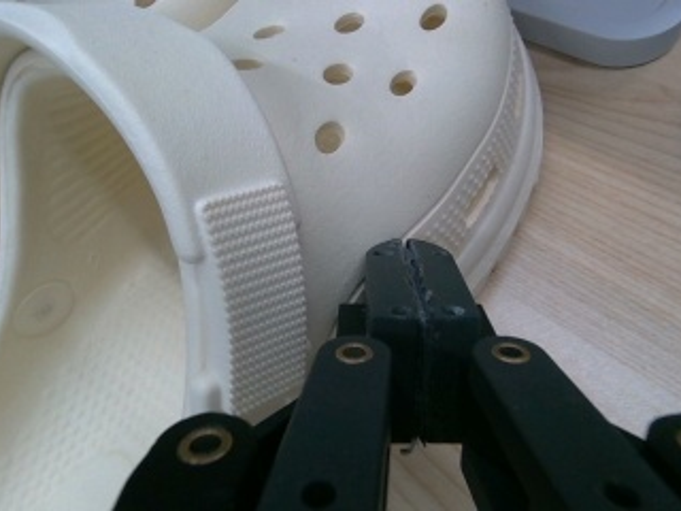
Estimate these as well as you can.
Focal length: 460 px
(1) how far away is the spot at pixel (588, 324) from the camera in this shot
I need it in millimetres.
Solution: Roughly 133 millimeters
(2) Between the spot at pixel (562, 96) and the spot at pixel (588, 324), what's the distance, in millimetres?
Solution: Roughly 88 millimeters
(3) How far off is the spot at pixel (511, 480) from the spot at pixel (550, 256), in millimetres?
Solution: Roughly 97 millimeters
